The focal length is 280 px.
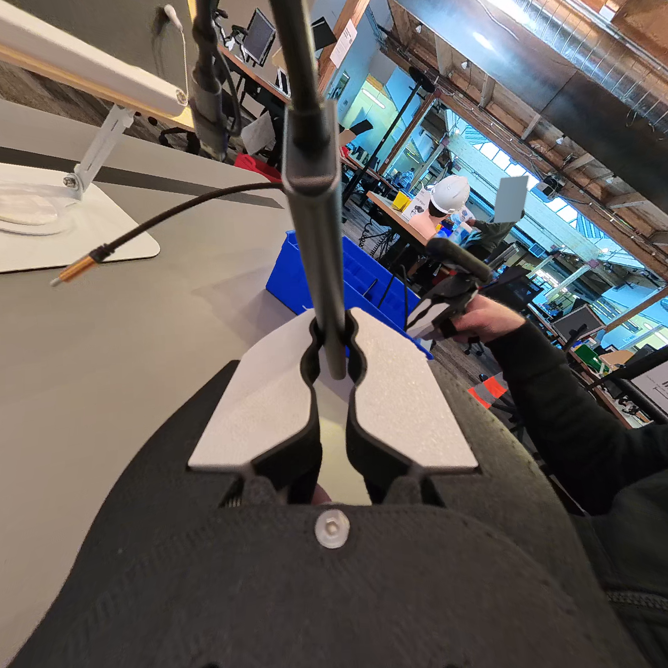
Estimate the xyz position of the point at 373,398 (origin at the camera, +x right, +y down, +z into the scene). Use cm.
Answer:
(1.1, 1.8, 7.9)

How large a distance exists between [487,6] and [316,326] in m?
4.95

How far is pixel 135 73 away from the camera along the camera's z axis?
0.24 metres

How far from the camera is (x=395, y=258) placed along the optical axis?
6.386 ft

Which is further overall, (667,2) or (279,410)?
(667,2)

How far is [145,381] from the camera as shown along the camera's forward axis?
0.25 m

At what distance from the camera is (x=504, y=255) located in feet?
9.13

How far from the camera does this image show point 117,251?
329 millimetres

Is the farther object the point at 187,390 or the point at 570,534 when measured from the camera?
the point at 187,390

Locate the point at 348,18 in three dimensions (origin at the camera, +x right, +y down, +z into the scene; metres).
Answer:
(0.183, -3.906, 3.474)

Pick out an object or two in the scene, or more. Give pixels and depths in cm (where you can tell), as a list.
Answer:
- copper plug [77,269]: 18.7 cm
- slim grey hub [318,235]: 5.9 cm
- black pole [206,72]: 10.7 cm
- grey table [144,343]: 27.3 cm
- bin [289,275]: 43.2 cm
- person [495,231]

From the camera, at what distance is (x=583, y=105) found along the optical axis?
10.076 ft

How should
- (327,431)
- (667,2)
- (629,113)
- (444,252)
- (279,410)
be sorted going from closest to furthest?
1. (279,410)
2. (327,431)
3. (444,252)
4. (667,2)
5. (629,113)

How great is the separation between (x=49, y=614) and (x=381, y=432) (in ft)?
0.21

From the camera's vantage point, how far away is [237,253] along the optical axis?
491 millimetres

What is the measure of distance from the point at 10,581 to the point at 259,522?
199mm

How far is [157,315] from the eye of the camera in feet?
1.00
